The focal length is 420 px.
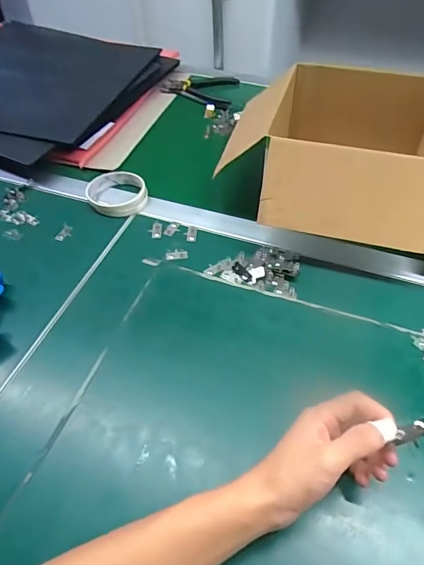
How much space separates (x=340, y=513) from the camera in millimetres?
364

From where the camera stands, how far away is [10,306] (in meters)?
0.502

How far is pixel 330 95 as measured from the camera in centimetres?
64.6

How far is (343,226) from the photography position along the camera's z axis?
0.504 meters

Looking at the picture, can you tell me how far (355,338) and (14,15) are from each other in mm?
1800

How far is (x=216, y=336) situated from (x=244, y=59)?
0.933 m

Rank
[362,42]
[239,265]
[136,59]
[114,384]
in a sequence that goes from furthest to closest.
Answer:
[362,42] > [136,59] > [239,265] > [114,384]

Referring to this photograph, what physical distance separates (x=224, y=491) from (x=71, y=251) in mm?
378

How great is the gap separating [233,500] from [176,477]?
9.1 cm

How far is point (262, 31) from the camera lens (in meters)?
1.122

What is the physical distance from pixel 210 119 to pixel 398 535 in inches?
27.10

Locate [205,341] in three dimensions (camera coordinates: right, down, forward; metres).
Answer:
(-0.007, 0.064, 0.457)

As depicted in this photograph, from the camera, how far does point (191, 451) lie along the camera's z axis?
0.398m

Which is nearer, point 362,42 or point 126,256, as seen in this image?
point 126,256

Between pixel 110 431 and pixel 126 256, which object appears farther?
pixel 126 256

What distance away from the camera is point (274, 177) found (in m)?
0.506

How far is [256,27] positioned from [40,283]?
3.100 ft

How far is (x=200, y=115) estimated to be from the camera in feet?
2.587

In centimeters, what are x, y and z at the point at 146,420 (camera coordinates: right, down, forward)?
(-6.5, 13.6, 41.7)

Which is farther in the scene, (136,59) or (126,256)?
(136,59)

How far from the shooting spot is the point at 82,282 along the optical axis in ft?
1.789

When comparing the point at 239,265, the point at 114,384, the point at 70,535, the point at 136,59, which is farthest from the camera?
the point at 136,59

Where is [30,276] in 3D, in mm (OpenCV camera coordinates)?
(-231, -8, 536)
